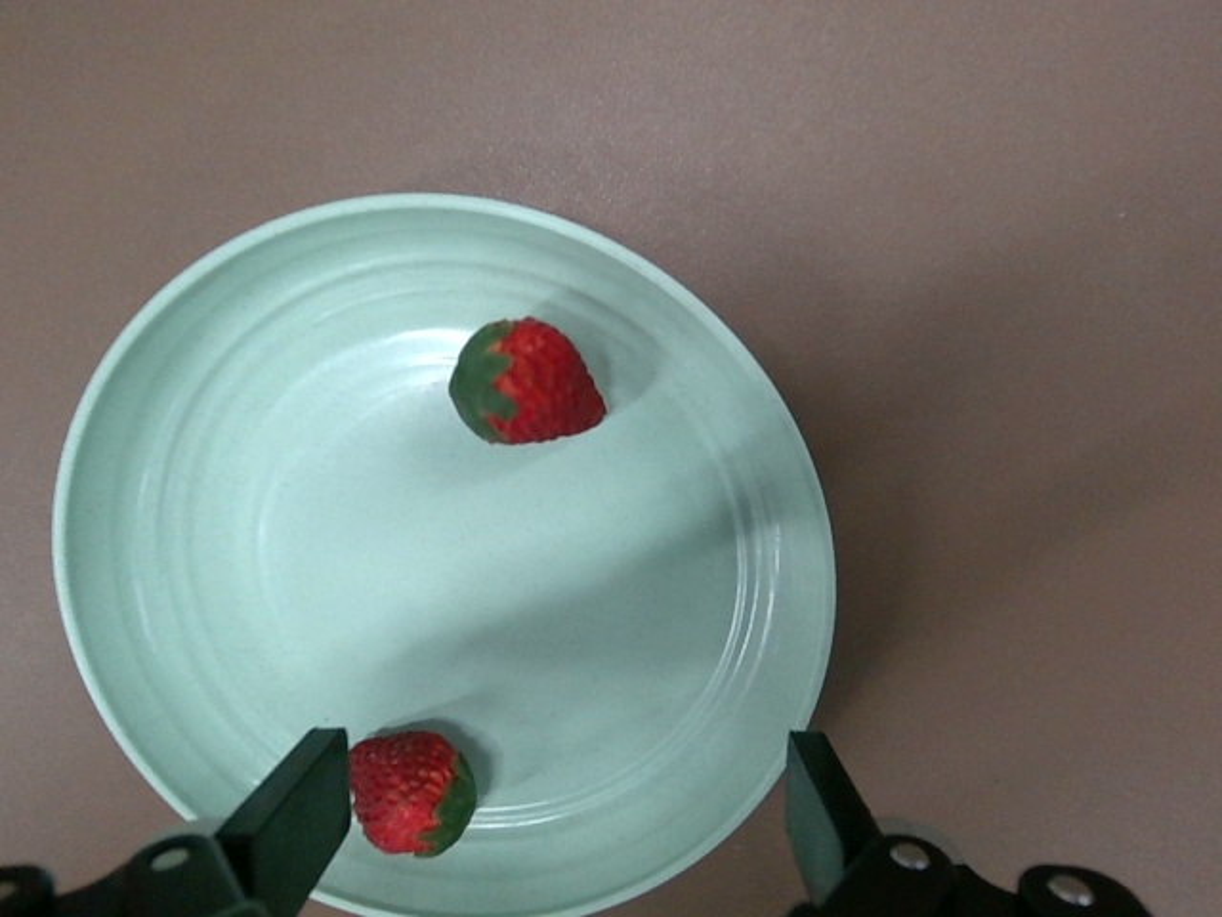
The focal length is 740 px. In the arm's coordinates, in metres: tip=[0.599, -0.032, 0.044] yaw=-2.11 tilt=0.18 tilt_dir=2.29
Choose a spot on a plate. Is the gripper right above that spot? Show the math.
Plate: pixel (210, 346)
Spot straight below the gripper: (589, 645)
Gap right in the picture ≈ -0.092 m
Gap up in the picture ≈ 0.086 m
Picture right, in the arm's axes = (cos(yaw), sin(yaw)) = (cos(-2.11), sin(-2.11)) = (-0.513, -0.858)
Picture up, in the arm's axes = (-sin(yaw), cos(yaw)) = (0.858, -0.513)
Move = gap right × picture right + gap up × picture up = -0.092 × (-0.513, -0.858) + 0.086 × (0.858, -0.513) = (0.121, 0.035) m
Goal = tip + move = (0.599, -0.032) + (0.121, 0.035) = (0.720, 0.003) m
Length of the move = √(0.121² + 0.035²) = 0.126 m
Lined up (within 0.02 m)? 0.126 ≥ 0.02, so no
